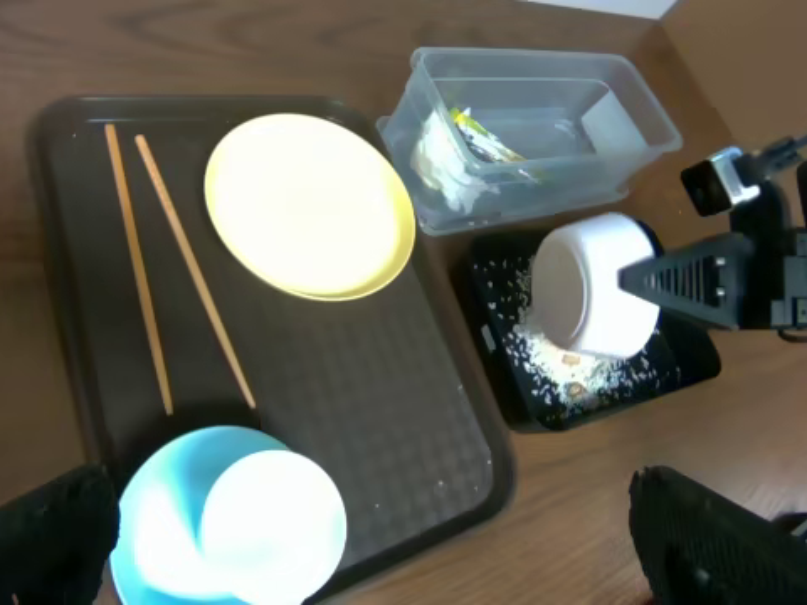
<question>To keep the thin wooden chopstick at (140, 140) in view, which half of the photo should you cover, the left or right?</question>
<answer>right</answer>
<question>If the thin wooden chopstick at (140, 140) were pushed directly away from the centre of the photo, which way would it move in the image, left or right?</question>
<answer>left</answer>
